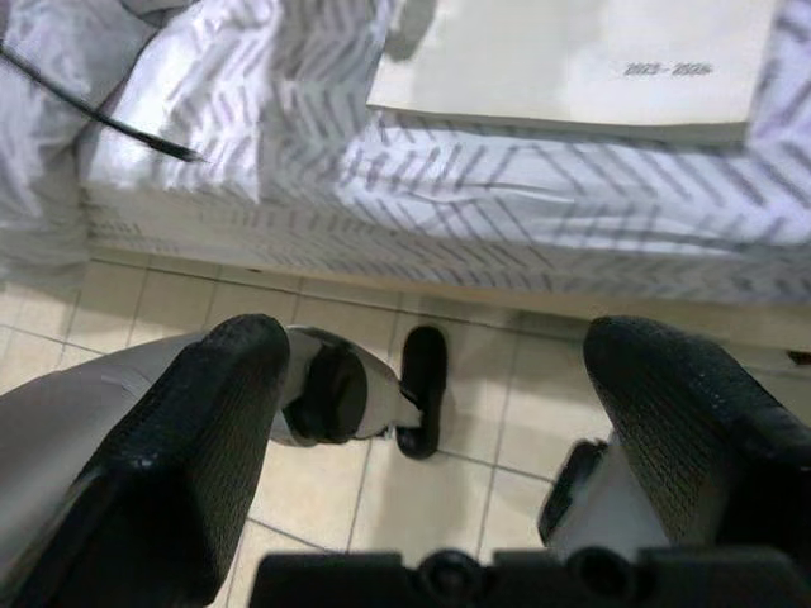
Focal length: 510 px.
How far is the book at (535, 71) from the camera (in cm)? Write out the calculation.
Physical size ≈ 20.3 cm
Edges: (378, 71), (759, 71)
Size in pixels = 759 - 378 = 381 px
Depth = focal length * physical size / size in pixels = 510 * 20.3 / 381 = 27.2 cm
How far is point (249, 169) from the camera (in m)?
0.37
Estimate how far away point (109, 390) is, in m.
0.25
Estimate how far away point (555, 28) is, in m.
0.28
